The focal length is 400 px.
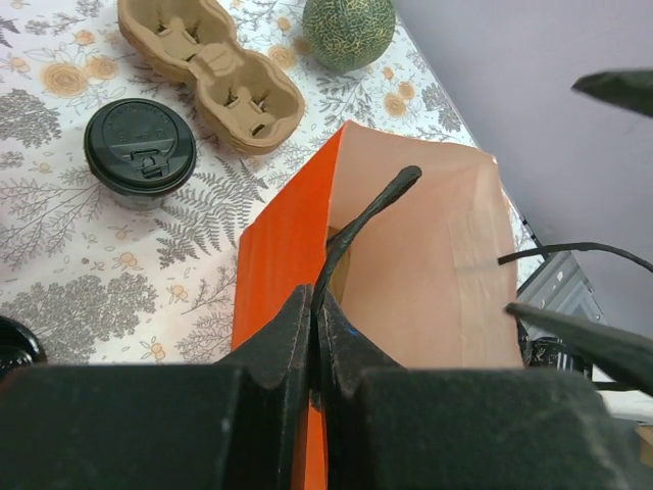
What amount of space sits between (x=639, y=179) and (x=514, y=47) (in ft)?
0.846

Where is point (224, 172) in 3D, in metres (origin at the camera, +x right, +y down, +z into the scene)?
(-0.109, -0.089, 0.467)

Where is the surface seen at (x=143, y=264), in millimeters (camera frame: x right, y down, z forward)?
(-179, 16, 407)

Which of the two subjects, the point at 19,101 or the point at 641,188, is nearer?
the point at 19,101

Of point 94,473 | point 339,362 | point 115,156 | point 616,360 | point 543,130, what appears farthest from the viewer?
point 543,130

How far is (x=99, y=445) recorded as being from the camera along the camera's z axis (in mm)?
30

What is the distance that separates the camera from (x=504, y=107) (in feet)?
2.100

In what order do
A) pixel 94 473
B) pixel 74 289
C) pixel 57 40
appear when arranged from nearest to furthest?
1. pixel 94 473
2. pixel 74 289
3. pixel 57 40

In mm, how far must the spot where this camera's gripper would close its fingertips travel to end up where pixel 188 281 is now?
306

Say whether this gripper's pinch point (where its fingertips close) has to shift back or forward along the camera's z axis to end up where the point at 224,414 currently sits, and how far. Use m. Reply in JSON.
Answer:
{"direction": "back", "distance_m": 0.118}

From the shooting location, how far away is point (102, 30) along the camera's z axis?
44.5 centimetres

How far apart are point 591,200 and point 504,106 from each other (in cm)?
20.0

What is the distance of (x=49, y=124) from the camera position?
15.74 inches

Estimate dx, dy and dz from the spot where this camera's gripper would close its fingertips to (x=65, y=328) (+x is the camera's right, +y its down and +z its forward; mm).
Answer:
(-233, 56, 217)

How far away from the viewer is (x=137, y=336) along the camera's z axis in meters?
0.390

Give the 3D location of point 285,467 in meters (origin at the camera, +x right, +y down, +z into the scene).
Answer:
(-0.005, 0.034, 0.062)

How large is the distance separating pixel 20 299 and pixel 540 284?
69.8cm

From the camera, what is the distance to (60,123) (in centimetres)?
40.5

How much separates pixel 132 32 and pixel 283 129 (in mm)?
175

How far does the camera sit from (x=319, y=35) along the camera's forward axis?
491mm

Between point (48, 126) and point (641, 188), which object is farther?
point (641, 188)

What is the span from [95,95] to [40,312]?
0.232 meters

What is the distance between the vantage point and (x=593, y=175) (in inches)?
23.43

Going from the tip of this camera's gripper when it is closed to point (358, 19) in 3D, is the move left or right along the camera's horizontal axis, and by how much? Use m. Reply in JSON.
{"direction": "right", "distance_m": 0.049}

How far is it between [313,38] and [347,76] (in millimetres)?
94

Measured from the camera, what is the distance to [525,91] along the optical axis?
1.983 feet

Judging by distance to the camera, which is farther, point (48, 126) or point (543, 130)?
point (543, 130)
